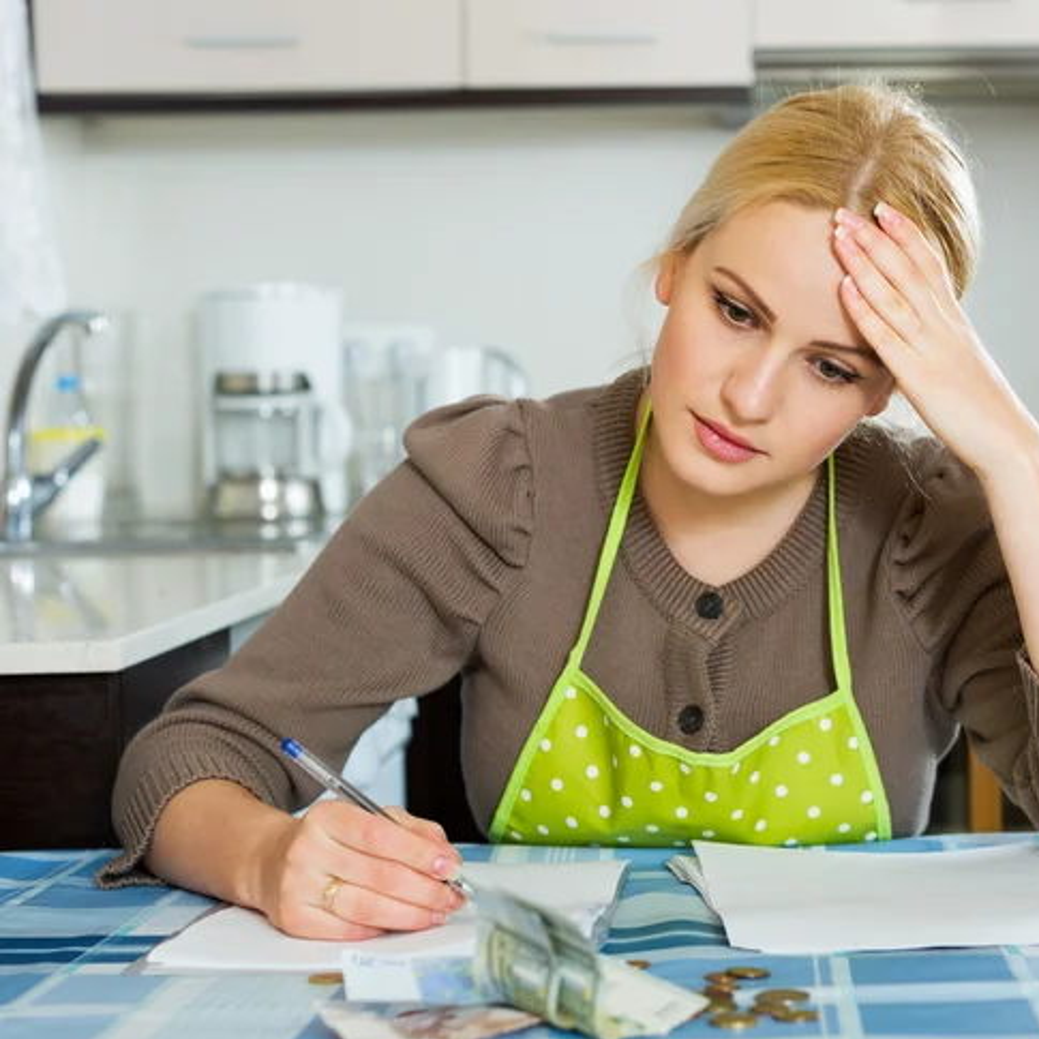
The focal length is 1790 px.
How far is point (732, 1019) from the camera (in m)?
0.75
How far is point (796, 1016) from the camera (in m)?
0.76
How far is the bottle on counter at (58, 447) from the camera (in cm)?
268.8
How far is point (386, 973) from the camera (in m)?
0.79
